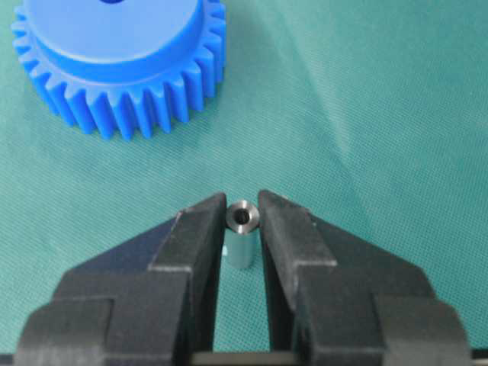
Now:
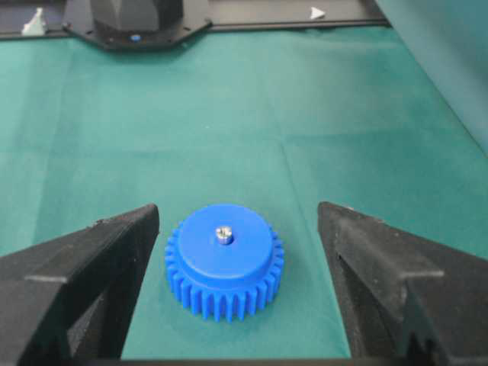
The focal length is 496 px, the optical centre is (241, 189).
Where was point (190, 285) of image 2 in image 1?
[63, 84]
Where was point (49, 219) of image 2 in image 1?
out of view
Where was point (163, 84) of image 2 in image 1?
out of view
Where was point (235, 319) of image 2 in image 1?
[156, 132]
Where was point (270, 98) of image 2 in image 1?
out of view
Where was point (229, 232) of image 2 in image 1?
out of view
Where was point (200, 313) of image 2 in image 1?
[95, 130]
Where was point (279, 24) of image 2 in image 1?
out of view
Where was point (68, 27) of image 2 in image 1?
out of view
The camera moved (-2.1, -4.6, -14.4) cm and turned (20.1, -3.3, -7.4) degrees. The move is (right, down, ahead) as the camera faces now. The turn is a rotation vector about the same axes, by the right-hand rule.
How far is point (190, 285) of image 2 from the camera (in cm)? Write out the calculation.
Same point in image 1: (63, 84)
Lens distortion: small
Corrected for the turn = (63, 84) rotated by (-20.1, 3.3, 7.4) degrees = (101, 240)
Shift in x = 101 − 190 = -89 px
Pixels from centre = 101 − 241 = -140 px
Depth = (focal length × move right − pixels from centre × move ahead) / shift = (496 × (-2.1) − (-140) × (-14.4)) / (-89) = (-1041.6 − 2016) / (-89) = -3057.6 / (-89) = 34.4 cm
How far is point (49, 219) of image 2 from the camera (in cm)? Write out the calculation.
Same point in image 1: out of view, so can't triangulate
Estimated depth ≈ 40.9 cm
